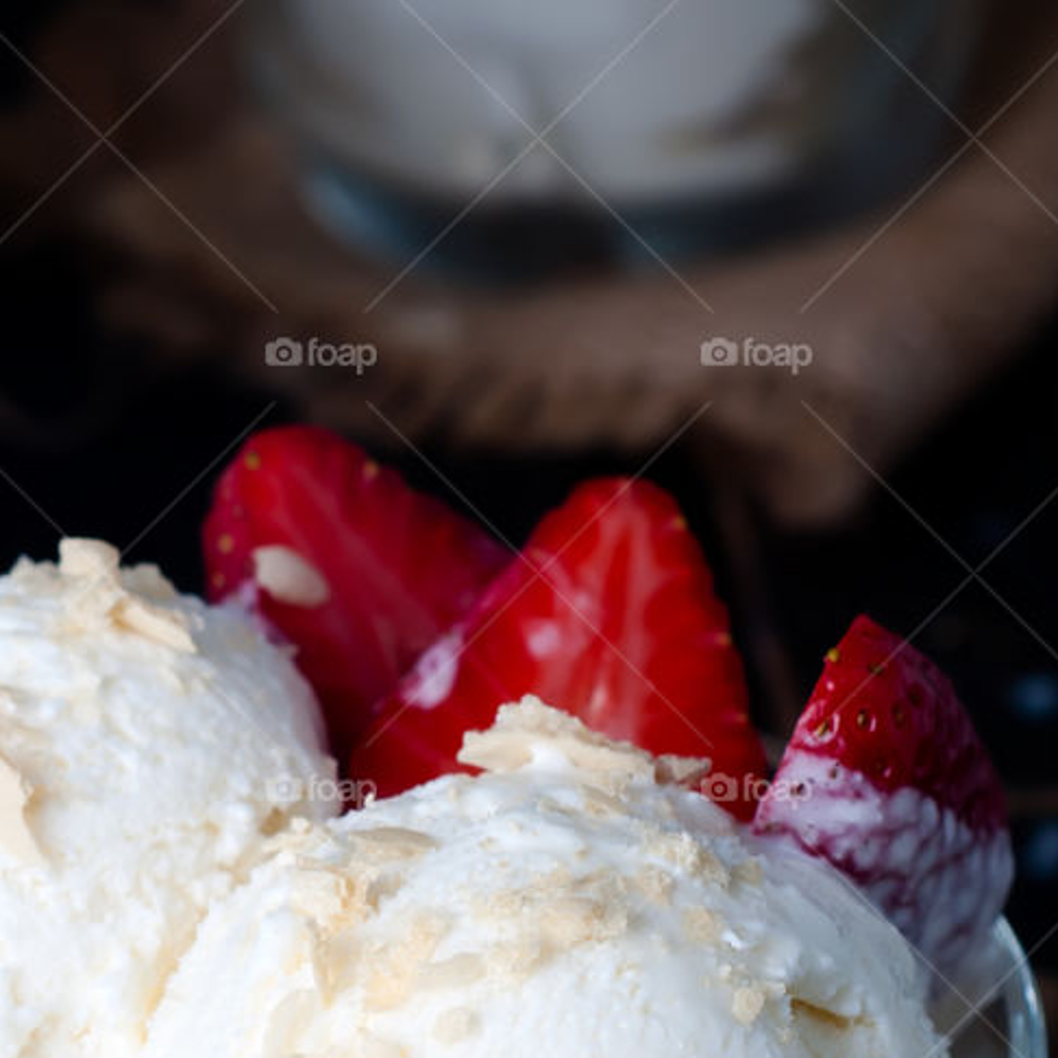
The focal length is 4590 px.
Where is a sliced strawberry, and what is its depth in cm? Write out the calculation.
Pixel: (586, 649)
Edges: (355, 752), (726, 614)
Apparent size = √((726 - 355)² + (752 - 614)²) = 396 px
Physical size ≈ 3.0 cm
Distance from the camera = focal length × physical size / apparent size = 4590 × 3.0 / 396 = 34.8 cm
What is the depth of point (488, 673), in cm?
35.1
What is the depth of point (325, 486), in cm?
36.5
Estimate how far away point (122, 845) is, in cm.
33.2
